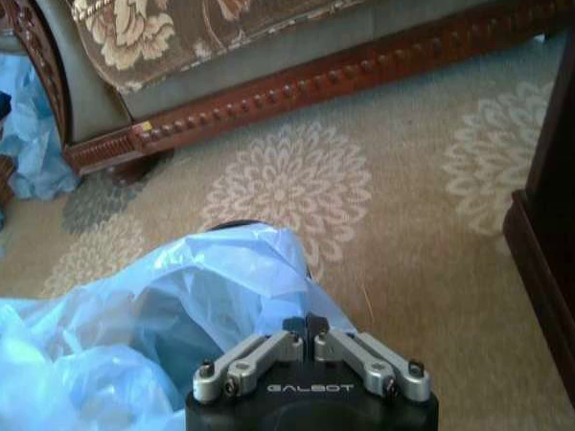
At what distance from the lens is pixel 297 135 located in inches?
35.83

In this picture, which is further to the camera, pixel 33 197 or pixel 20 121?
pixel 33 197

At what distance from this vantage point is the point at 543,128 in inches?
17.71

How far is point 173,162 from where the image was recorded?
1.03 m

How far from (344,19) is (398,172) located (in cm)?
28.7

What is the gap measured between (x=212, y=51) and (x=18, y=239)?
2.983 ft

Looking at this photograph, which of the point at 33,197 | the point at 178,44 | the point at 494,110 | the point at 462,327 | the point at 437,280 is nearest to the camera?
the point at 462,327

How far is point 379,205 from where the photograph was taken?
691 mm

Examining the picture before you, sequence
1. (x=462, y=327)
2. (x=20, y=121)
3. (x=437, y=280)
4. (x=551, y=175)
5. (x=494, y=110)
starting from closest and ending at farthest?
(x=551, y=175) → (x=462, y=327) → (x=437, y=280) → (x=494, y=110) → (x=20, y=121)

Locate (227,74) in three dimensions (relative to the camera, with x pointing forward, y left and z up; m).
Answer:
(0.801, 0.153, 0.270)

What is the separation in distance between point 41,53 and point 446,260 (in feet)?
3.27

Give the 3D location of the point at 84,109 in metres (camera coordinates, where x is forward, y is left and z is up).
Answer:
(0.861, 0.562, 0.220)

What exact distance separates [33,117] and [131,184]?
39.3 centimetres

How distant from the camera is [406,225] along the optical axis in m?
0.64

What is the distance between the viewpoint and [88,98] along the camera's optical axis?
0.84 meters

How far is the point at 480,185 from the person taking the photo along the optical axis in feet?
2.11

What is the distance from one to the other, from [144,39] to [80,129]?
15.19 inches

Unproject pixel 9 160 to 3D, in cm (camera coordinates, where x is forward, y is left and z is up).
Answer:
(121.5, 109.6, 16.3)

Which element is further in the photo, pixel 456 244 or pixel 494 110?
pixel 494 110

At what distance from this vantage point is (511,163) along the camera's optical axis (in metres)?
0.65

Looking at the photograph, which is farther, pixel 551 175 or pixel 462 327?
pixel 462 327

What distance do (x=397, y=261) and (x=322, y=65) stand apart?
1.316 ft

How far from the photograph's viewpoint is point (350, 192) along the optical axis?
73.7 cm
